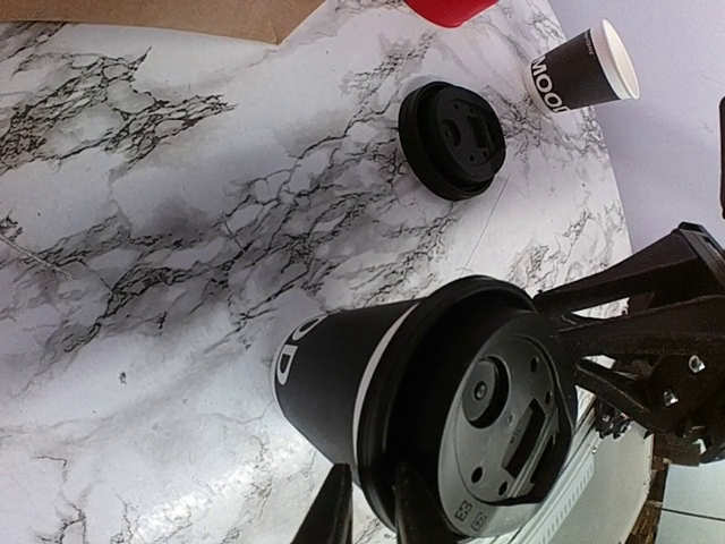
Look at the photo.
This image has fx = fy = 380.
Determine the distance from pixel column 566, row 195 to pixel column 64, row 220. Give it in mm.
446 millimetres.
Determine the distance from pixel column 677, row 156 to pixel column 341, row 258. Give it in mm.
588 millimetres.
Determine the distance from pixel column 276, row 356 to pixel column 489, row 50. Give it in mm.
346 millimetres.
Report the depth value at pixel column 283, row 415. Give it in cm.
17.7 centimetres.
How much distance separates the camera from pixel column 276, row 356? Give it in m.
0.181 metres.
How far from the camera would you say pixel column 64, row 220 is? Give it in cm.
13.0 centimetres.
